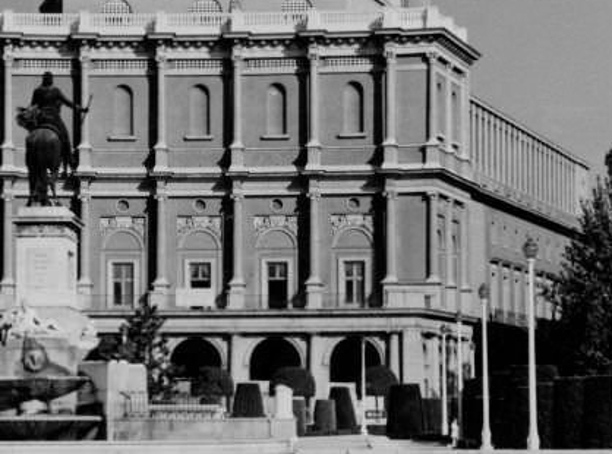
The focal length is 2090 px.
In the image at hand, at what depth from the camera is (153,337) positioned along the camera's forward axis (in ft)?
224

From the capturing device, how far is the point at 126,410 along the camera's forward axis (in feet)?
130

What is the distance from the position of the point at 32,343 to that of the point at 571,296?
117 ft

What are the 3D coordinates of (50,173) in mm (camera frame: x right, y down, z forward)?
(-5521, -1154, 45046)

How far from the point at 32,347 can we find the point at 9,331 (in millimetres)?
1030

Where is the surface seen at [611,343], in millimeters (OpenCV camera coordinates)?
(9406, 3588, 65253)

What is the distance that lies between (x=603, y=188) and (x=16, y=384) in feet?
132

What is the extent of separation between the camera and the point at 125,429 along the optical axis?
38.9 meters

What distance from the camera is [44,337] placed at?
41.0 m

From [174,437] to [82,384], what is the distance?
7.96 ft

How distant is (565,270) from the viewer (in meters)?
79.3

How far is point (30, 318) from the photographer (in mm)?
41214

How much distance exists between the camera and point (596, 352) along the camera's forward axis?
2601 inches

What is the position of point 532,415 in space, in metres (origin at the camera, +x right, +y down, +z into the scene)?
(4.07, 3.39, 38.10)

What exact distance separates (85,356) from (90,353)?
38 cm

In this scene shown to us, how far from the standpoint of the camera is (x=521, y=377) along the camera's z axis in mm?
47366

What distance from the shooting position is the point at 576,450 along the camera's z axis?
3613 cm
